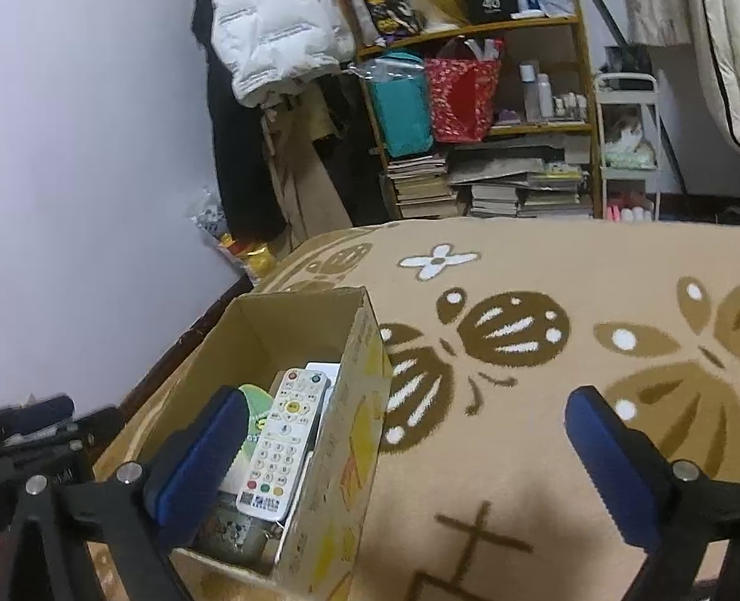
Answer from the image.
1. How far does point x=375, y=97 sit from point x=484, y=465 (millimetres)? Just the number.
1069
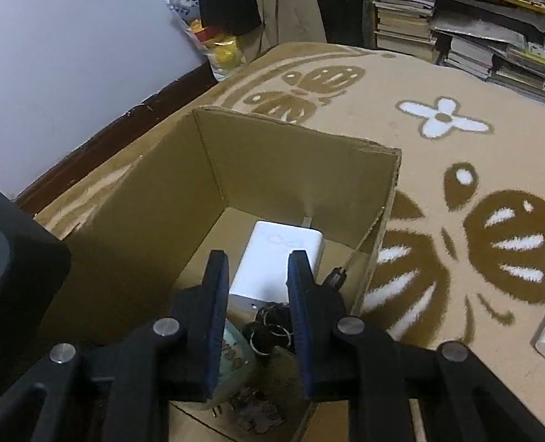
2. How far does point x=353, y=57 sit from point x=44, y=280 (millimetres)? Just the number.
522
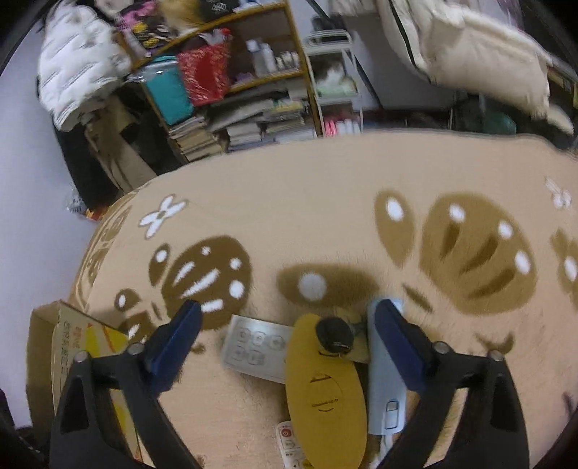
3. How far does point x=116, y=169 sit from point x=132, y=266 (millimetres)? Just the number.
899
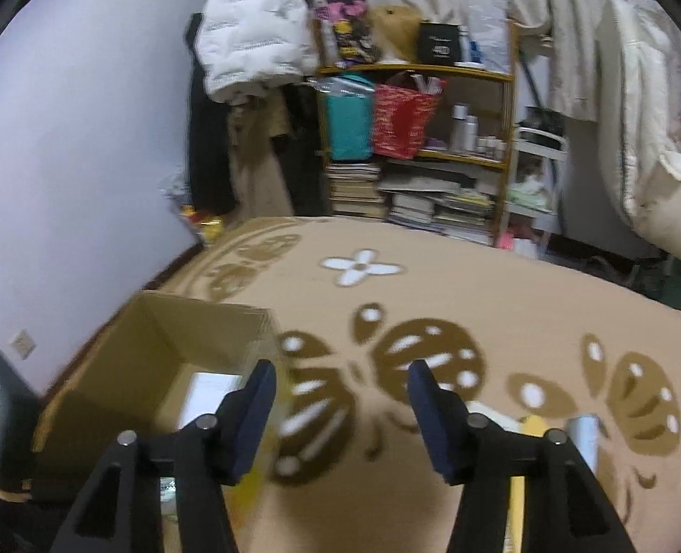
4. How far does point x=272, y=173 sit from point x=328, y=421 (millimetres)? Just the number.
1009
